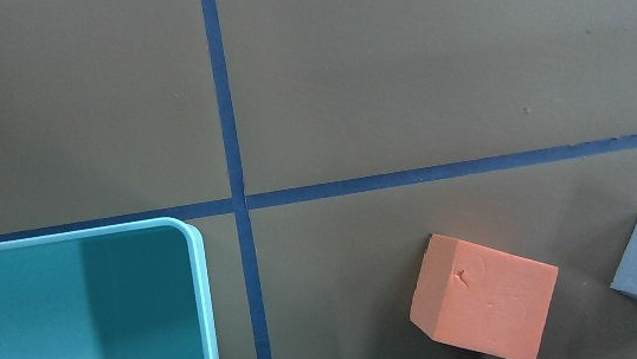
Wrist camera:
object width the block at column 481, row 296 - 7.9 centimetres
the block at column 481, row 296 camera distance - 32.1 centimetres
